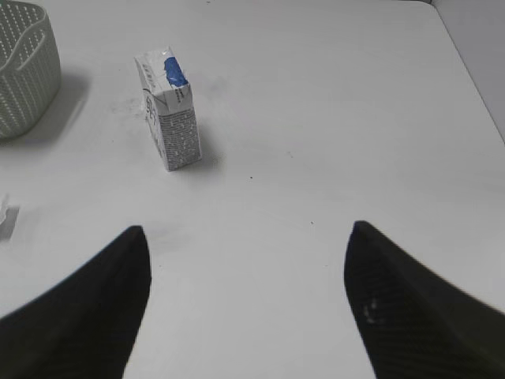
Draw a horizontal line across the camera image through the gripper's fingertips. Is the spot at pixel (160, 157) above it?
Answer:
Yes.
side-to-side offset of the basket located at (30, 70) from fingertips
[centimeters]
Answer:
Should be 21.9 centimeters left.
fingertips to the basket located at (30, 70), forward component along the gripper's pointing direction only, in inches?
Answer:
Roughly 12.4 inches.
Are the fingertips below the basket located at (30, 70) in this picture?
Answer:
Yes.
